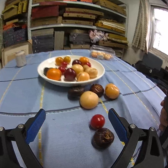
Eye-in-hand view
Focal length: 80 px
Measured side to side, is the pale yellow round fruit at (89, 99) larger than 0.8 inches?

Yes.

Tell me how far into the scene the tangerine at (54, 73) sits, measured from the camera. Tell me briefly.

About 9.1 inches from the camera.

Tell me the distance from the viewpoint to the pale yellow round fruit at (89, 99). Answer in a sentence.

I'd say 7.0 inches.

